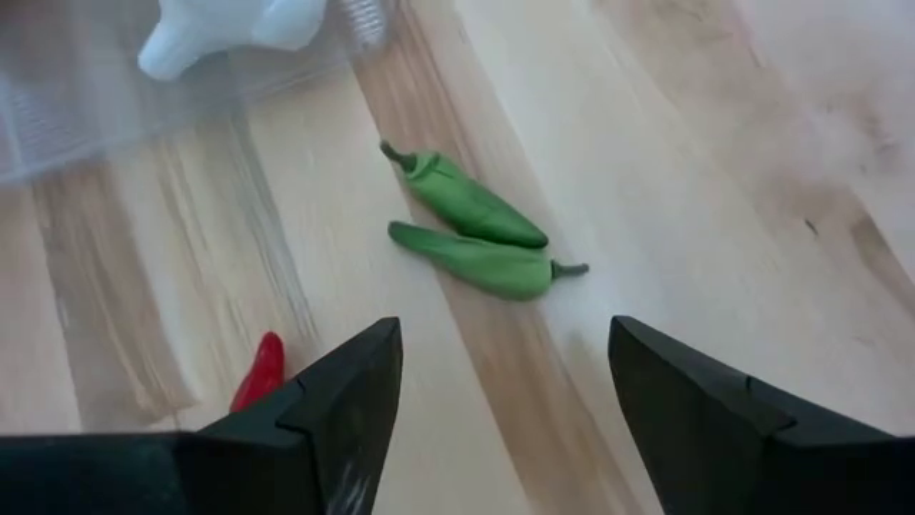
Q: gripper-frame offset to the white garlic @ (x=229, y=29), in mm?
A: left: 87 millimetres, then up: 73 millimetres, then forward: 71 millimetres
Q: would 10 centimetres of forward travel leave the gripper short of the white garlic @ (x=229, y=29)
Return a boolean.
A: false
